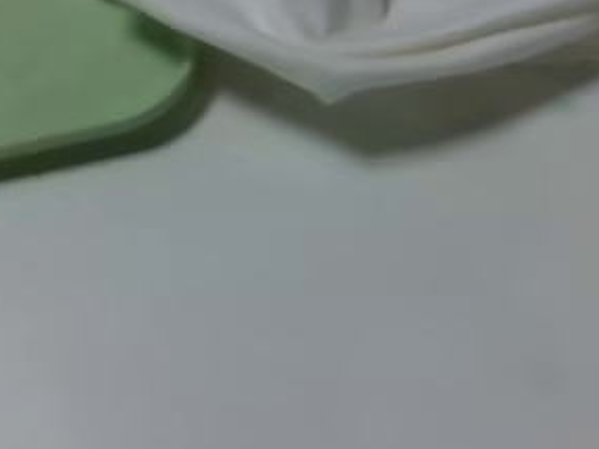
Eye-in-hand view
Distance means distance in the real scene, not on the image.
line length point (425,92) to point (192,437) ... 5.2 inches
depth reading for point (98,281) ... 14.8 inches
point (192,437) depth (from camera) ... 14.0 inches
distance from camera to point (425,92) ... 16.0 inches
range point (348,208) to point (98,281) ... 3.1 inches
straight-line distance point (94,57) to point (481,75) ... 5.0 inches
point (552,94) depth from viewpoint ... 15.8 inches
